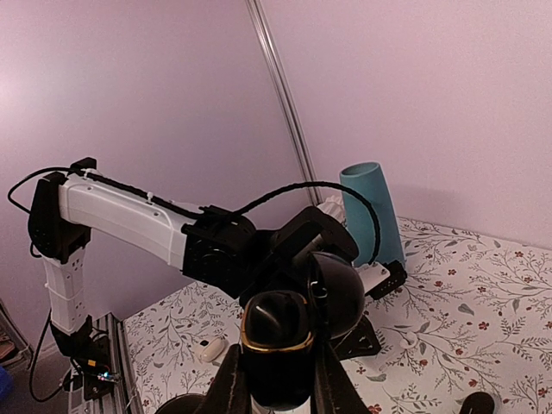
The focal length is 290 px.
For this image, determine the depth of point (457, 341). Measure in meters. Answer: Its depth is about 0.332m.
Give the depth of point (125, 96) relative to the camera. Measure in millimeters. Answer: That's 647mm.
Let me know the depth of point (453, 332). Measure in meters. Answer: The depth is 0.348m.
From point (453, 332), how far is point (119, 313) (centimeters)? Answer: About 79.7cm, straight-line.
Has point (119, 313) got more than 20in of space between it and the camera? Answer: yes
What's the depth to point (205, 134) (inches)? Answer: About 30.6in from the camera.
